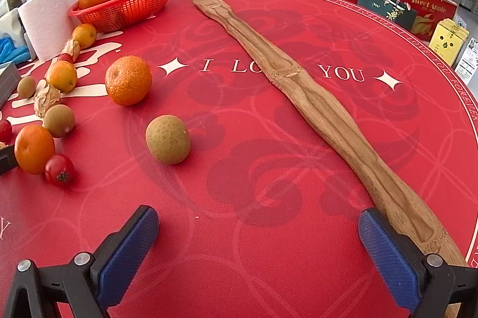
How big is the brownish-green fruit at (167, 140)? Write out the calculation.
Actual size ≈ 2.8 cm
Edge pixels: (161, 115), (174, 164)
Size in the image = √((174 - 161)² + (164 - 115)²) = 51 px
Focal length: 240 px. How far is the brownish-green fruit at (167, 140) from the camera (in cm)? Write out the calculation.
Distance = focal length · actual size / size in the image = 240 · 2.8 / 51 = 13.2 cm
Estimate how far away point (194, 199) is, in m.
0.12
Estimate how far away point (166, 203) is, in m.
0.12
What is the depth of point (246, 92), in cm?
17.2
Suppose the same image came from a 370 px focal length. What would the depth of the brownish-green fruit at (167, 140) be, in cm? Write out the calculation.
Distance = focal length · actual size / size in the image = 370 · 2.8 / 51 = 20.3 cm
